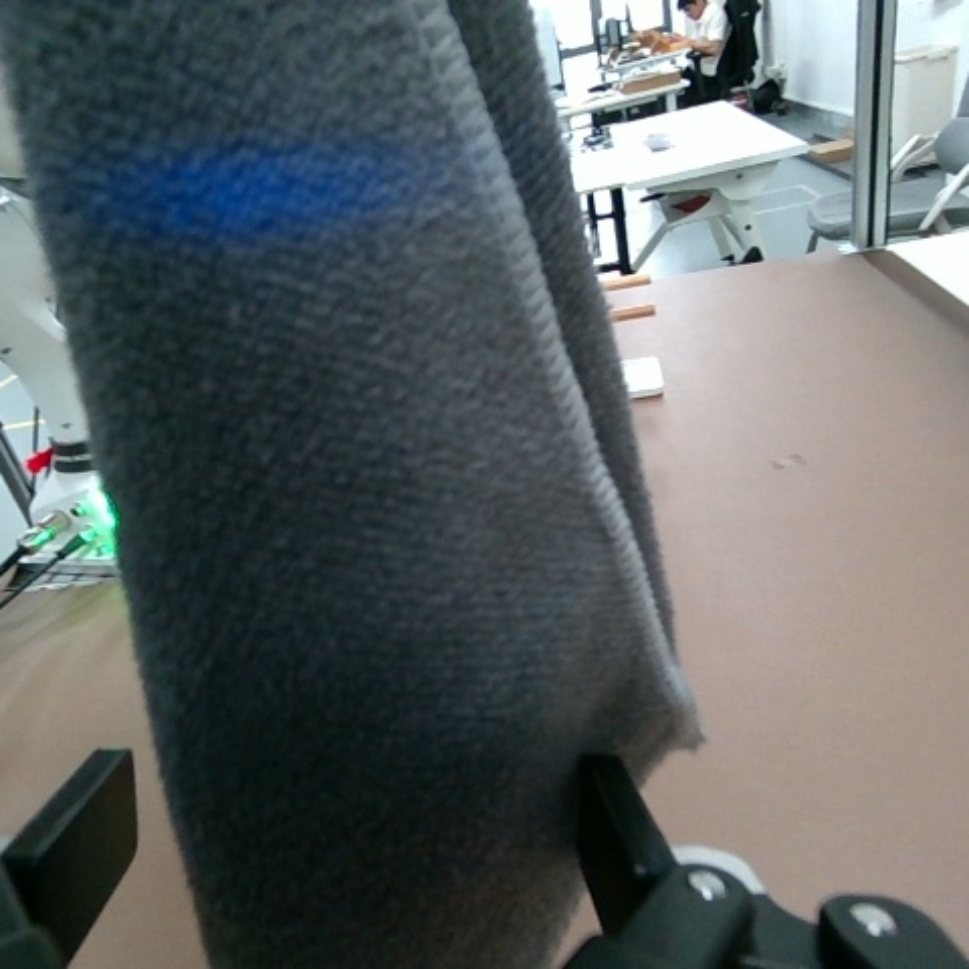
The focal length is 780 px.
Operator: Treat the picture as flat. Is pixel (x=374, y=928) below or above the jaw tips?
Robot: below
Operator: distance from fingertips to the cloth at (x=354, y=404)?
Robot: 0.092 metres
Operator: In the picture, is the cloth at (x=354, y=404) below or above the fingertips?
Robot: above
